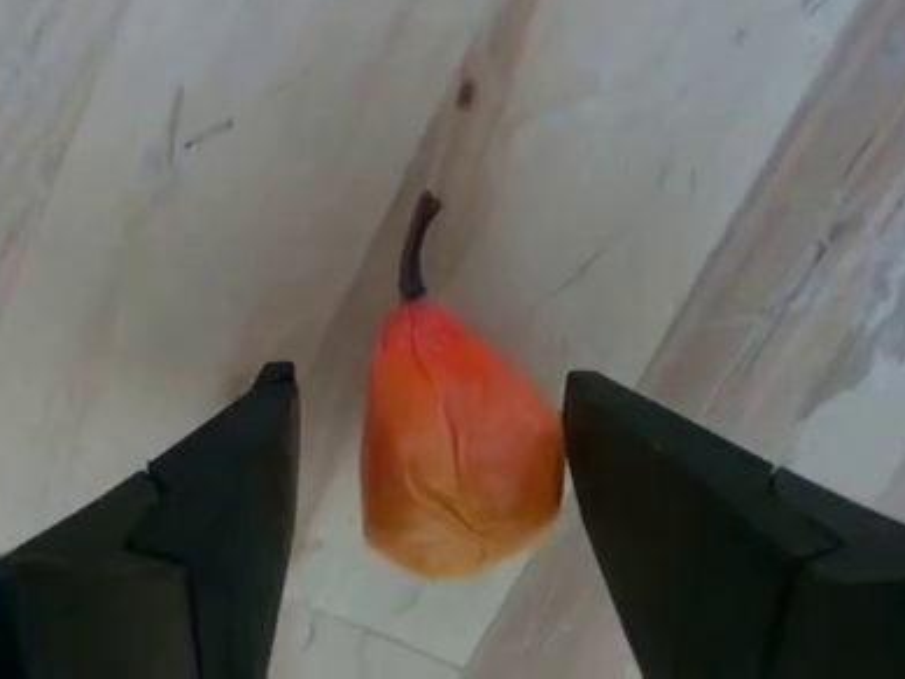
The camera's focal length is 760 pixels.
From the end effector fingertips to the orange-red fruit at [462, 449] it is 1.0cm.
